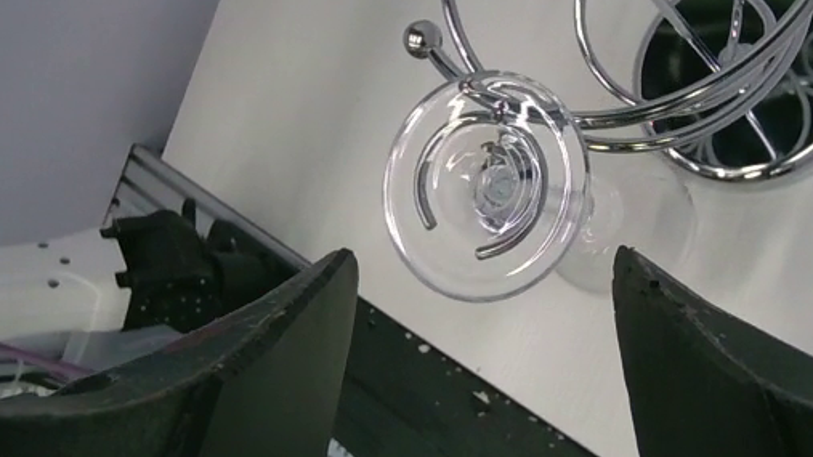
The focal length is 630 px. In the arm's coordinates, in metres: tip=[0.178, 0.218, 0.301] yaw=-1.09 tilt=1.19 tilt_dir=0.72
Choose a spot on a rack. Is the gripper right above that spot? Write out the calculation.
Rack: pixel (757, 60)
Where the gripper would land: (549, 274)
Error right in the picture ≈ 0.060 m
Error up in the picture ≈ 0.058 m
Picture right, in the arm's axes = (cos(yaw), sin(yaw)) = (cos(-1.09), sin(-1.09)) = (0.462, -0.887)
Picture up, in the arm's axes = (-sin(yaw), cos(yaw)) = (0.887, 0.462)
Move = error right * picture right + error up * picture up = 0.060 * (0.462, -0.887) + 0.058 * (0.887, 0.462) = (0.079, -0.026) m
New position = tip + move = (0.178, 0.218) + (0.079, -0.026) = (0.257, 0.192) m
Length of the move = sqrt(0.079^2 + (-0.026)^2) = 0.083 m
Lined up (within 0.02 m)? 0.083 >= 0.02, so no
